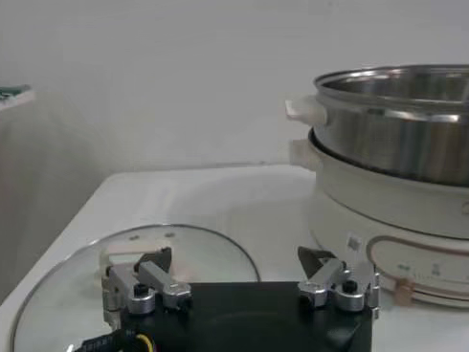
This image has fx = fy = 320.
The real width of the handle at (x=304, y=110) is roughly 4.6 cm.
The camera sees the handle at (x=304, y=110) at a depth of 36.6 cm.
